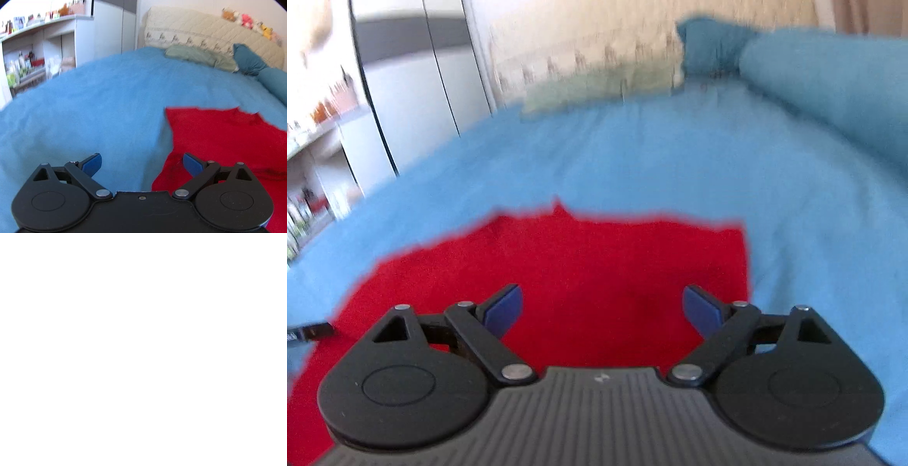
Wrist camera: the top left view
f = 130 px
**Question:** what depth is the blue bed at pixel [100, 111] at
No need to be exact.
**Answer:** 26 centimetres

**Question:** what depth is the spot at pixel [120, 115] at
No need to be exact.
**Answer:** 25 centimetres

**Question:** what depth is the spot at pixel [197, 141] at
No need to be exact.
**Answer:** 20 centimetres

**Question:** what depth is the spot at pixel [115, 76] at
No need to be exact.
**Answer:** 43 centimetres

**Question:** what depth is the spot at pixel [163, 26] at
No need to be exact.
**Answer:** 117 centimetres

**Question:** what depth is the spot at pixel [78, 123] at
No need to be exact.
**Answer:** 22 centimetres

